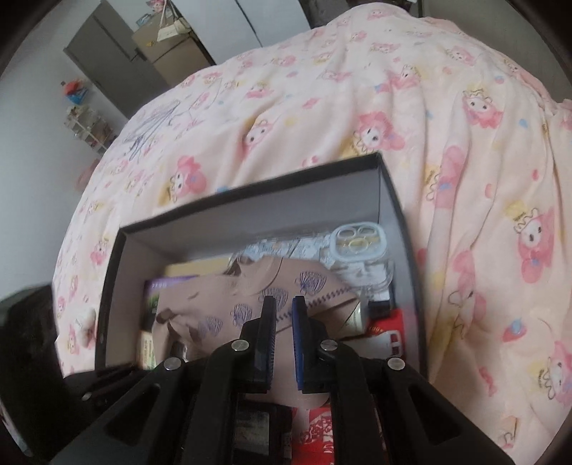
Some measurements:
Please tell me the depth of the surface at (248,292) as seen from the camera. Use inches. Approx. 6in.
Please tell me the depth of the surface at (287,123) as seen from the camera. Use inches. Approx. 11in.
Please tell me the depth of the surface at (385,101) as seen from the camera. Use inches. Approx. 10in.
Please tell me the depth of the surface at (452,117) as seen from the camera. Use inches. Approx. 8in.
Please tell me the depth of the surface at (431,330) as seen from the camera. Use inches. Approx. 5in.
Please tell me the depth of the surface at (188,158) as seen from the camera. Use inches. Approx. 13in.
